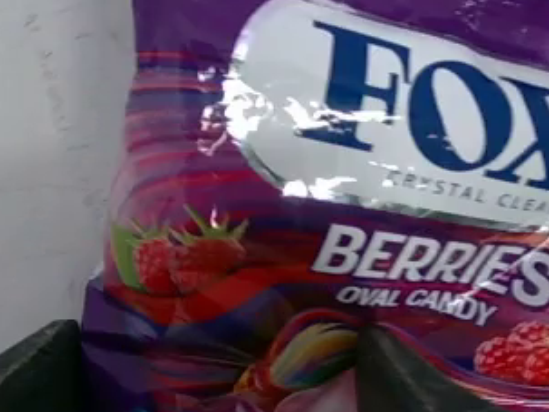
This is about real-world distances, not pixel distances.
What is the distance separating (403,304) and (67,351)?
64 millimetres

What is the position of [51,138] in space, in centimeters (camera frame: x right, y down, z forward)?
(-4.3, -1.3, 13.8)

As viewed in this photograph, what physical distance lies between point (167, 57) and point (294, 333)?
0.170 feet

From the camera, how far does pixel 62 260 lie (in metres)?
0.14

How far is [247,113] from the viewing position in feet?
0.38

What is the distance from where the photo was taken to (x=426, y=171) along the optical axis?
0.12 meters

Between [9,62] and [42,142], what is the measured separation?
0.052ft

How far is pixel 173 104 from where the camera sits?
0.12 metres

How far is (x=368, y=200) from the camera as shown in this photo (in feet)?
0.40

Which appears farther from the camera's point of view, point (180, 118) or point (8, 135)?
point (8, 135)

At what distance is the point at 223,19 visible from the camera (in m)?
0.12

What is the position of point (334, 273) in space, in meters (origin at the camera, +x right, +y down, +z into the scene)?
(0.010, 0.012, 0.124)

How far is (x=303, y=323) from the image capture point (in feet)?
0.41

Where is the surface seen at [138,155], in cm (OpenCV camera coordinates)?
(-2.3, -0.8, 11.8)

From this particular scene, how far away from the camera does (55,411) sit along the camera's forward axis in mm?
124

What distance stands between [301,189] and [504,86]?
0.04 m

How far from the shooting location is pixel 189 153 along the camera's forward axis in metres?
0.12

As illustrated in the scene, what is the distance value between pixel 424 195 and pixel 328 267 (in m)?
0.02

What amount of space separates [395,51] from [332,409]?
0.07 m
